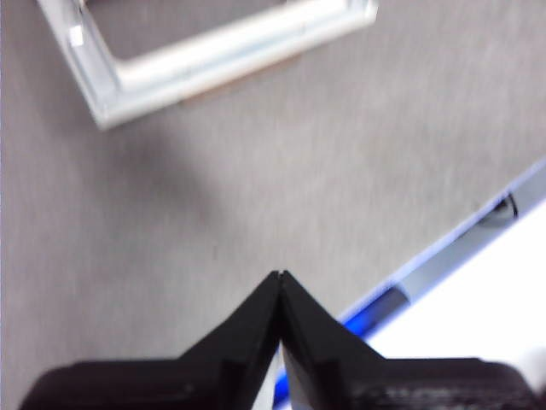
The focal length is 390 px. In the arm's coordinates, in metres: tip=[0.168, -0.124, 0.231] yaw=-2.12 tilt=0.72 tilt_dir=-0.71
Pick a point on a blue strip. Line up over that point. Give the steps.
Blue strip: pixel (375, 308)
Going straight down, the gripper lands at: (245, 329)
Offset right in the picture ≈ 0.119 m
Offset up in the picture ≈ 0.019 m
Picture right, in the arm's axes = (cos(yaw), sin(yaw)) = (cos(-2.12), sin(-2.12)) = (-0.522, -0.853)
Picture up, in the arm's axes = (-sin(yaw), cos(yaw)) = (0.853, -0.522)
Move = offset right × picture right + offset up × picture up = 0.119 × (-0.522, -0.853) + 0.019 × (0.853, -0.522) = (-0.046, -0.111) m
Target = tip + move = (0.168, -0.124) + (-0.046, -0.111) = (0.122, -0.235) m
Distance to move = √((-0.046)² + (-0.111)²) = 0.120 m
Lined up before moving (within 0.02 m)? 0.120 ≥ 0.02, so no
